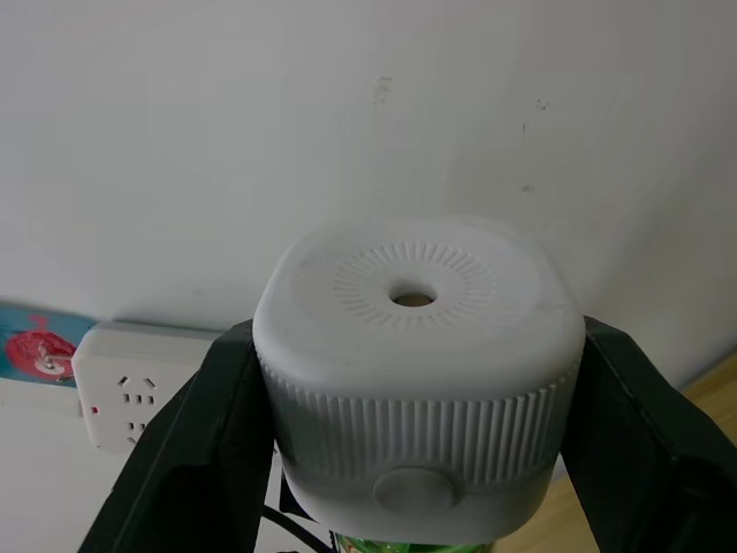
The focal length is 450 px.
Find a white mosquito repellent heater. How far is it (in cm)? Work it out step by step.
Location: (418, 342)
Edge pixels: (266, 381), (575, 381)
Apparent span = 575 - 266 = 309 px
Physical span: about 4.9 cm
Distance from the camera = focal length * physical span / apparent span = 450 * 4.9 / 309 = 7.1 cm
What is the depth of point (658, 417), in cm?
6.0
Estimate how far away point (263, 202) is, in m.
0.21
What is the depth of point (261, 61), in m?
0.18
